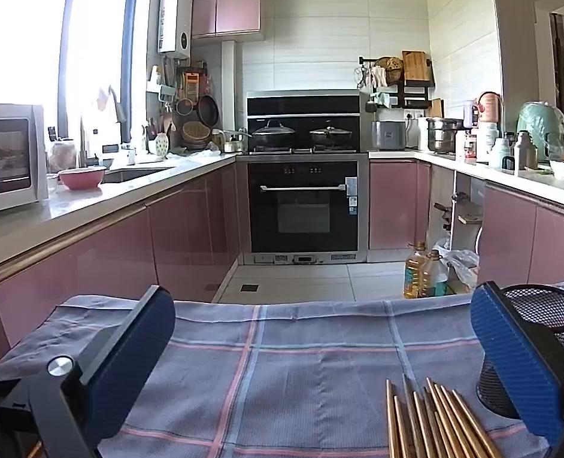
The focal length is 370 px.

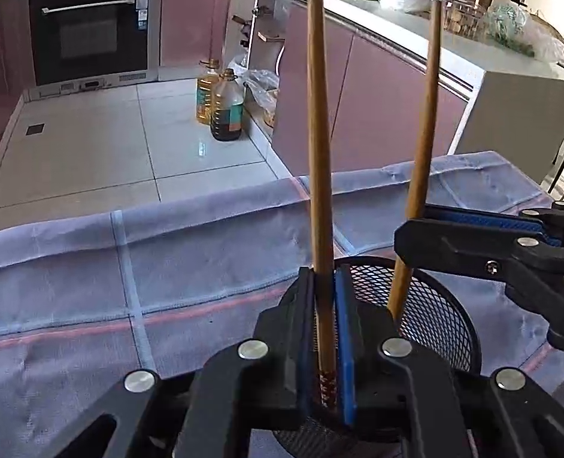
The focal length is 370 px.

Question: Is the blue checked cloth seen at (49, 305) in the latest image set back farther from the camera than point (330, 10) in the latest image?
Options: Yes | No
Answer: No

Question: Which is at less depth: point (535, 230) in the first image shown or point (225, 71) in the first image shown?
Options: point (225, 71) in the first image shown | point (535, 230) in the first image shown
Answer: point (535, 230) in the first image shown

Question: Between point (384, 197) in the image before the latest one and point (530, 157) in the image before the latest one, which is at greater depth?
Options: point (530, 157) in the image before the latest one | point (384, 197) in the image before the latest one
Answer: point (384, 197) in the image before the latest one

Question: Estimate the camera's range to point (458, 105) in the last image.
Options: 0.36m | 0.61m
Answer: 0.61m

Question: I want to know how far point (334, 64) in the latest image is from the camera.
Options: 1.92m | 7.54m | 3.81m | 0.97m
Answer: 0.97m

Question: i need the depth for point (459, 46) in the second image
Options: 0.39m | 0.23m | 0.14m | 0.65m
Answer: 0.65m

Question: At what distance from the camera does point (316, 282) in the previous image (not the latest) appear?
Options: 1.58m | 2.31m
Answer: 2.31m

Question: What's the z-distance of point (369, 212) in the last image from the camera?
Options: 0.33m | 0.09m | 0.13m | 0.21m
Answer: 0.33m

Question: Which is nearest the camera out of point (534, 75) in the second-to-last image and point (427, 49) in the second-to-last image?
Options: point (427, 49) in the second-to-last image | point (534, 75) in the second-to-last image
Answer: point (534, 75) in the second-to-last image

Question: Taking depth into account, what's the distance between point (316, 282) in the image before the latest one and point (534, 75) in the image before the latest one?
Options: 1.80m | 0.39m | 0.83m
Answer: 1.80m

